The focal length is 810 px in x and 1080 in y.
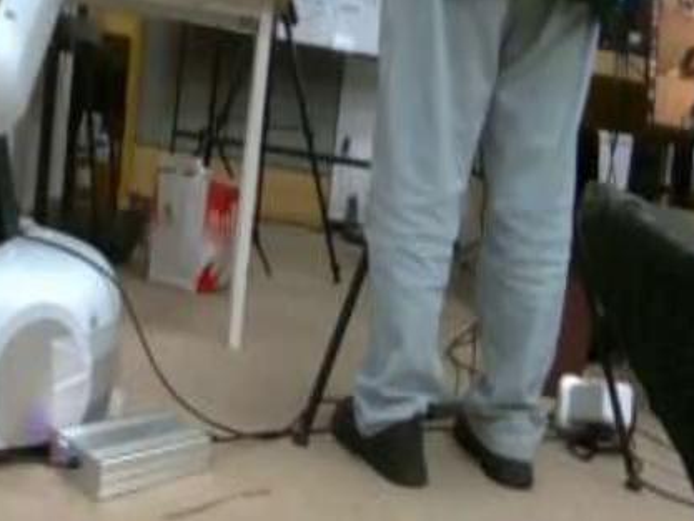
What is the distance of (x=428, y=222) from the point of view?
1316 mm

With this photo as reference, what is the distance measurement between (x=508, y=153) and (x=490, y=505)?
1.383 ft

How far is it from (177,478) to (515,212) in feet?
2.087

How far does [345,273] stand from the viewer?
115.60 inches

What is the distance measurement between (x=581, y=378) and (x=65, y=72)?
2.191 meters

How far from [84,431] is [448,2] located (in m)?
0.727

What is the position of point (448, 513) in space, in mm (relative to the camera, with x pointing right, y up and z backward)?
(144, -286, -1296)

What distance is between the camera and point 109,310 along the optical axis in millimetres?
1226

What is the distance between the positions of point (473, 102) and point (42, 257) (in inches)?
27.01

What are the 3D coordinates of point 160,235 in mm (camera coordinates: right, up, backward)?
(-528, 52, -2249)

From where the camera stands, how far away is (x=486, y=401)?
1.467 m

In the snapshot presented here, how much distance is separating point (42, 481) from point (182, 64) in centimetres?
312.5

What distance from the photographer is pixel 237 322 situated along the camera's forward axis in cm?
183.9

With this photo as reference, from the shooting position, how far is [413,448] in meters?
1.360

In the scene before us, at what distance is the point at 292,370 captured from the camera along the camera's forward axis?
5.969 feet

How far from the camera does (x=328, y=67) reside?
4.018 m

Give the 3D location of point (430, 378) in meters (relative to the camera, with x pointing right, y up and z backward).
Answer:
(0.124, -0.141, -1.368)

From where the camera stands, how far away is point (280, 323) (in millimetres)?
2170
